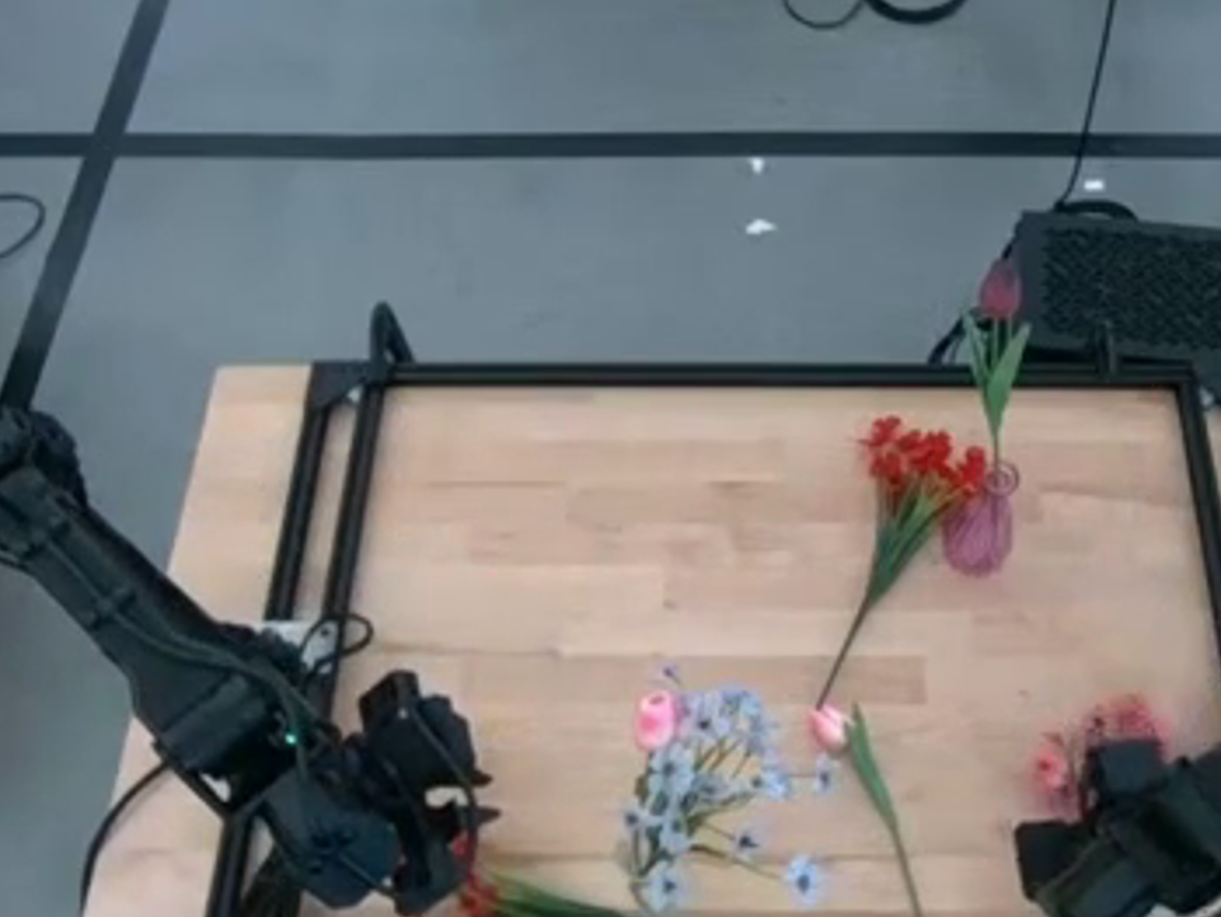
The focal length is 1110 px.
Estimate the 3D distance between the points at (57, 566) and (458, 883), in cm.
32.8
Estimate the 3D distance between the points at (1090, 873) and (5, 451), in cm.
77.9
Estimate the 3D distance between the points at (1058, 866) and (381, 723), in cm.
53.2
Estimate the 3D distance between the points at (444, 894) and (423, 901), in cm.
1.6
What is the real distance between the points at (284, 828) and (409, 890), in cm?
11.9
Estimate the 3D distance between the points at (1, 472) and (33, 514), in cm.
8.0
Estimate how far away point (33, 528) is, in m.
0.682
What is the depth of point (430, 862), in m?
0.772
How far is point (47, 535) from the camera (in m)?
0.683
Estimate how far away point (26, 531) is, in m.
0.681
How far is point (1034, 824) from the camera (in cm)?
87.8
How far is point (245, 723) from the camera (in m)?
0.680
